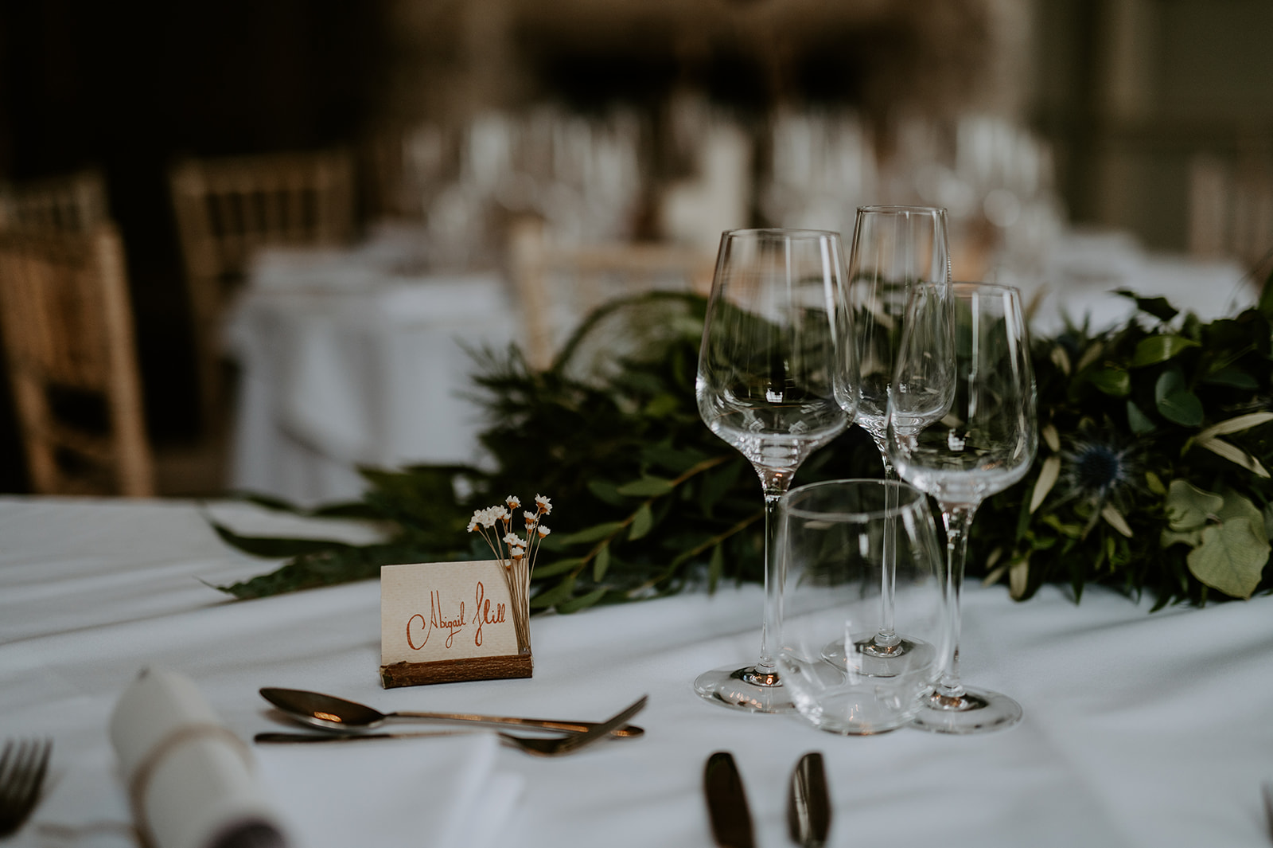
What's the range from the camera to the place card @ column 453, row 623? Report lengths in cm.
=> 76.5 centimeters.
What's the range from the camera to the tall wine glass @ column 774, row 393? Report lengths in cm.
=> 74.1 centimeters.
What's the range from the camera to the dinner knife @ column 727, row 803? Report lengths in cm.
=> 64.4 centimeters.
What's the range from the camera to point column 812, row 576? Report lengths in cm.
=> 66.3 centimeters.
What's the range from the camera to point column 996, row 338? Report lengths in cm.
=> 68.7 centimeters.
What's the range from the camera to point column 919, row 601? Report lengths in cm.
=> 66.1 centimeters.
